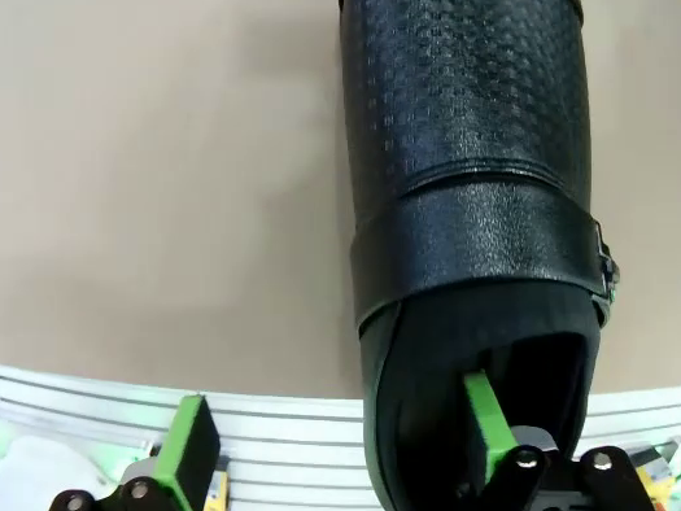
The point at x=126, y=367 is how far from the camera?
206 millimeters.

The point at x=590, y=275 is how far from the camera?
112 millimeters.

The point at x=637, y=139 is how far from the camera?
174 millimeters.

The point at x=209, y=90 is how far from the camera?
163 millimeters.

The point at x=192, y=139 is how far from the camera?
169 millimeters.

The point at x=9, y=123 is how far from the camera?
160 millimeters.

